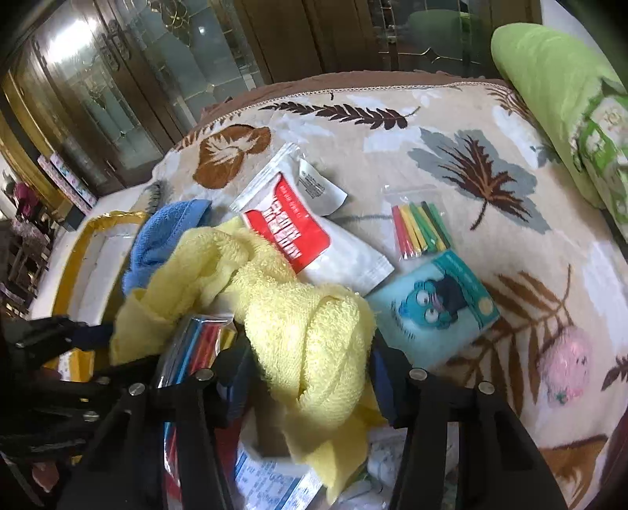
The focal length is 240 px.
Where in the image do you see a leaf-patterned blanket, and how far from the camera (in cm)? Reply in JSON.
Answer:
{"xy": [451, 118], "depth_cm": 22.2}

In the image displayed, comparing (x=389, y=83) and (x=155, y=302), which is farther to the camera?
(x=389, y=83)

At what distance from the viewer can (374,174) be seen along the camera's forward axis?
201 mm

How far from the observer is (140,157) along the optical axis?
3.719ft

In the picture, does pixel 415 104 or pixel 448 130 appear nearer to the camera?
pixel 448 130

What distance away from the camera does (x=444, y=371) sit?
0.380ft

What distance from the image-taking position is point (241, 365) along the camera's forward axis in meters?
0.084

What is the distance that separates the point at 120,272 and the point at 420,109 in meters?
0.379

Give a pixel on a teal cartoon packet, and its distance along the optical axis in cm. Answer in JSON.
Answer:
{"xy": [436, 310], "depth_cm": 11.6}

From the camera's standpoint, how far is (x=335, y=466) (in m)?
0.078

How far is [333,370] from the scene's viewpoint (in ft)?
0.260

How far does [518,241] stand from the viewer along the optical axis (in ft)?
0.450

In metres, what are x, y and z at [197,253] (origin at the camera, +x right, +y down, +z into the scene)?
(-0.063, -0.007, 0.124)

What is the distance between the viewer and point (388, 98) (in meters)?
0.270

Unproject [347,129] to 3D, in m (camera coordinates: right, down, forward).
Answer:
(0.041, -0.156, 0.244)

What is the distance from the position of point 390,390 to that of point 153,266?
17.0cm

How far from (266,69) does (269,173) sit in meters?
0.805

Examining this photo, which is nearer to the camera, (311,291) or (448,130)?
(311,291)

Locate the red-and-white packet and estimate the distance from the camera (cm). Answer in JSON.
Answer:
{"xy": [306, 232], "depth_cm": 13.3}

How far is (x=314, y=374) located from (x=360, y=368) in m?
0.017

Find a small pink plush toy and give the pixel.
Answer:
(565, 365)
